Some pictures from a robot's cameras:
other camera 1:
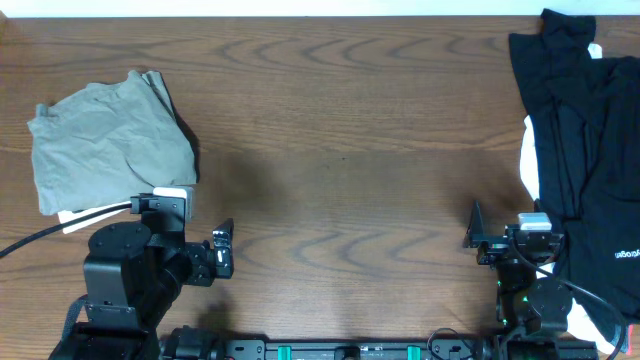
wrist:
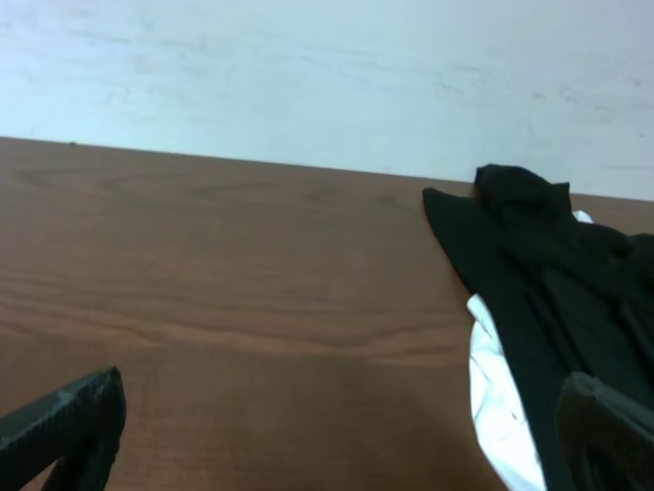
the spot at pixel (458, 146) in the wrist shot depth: 588 mm
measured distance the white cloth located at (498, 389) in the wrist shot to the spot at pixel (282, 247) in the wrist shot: 233 mm
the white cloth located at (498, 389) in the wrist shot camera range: 305 mm
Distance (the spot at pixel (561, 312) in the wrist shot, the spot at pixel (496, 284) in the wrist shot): 69 mm
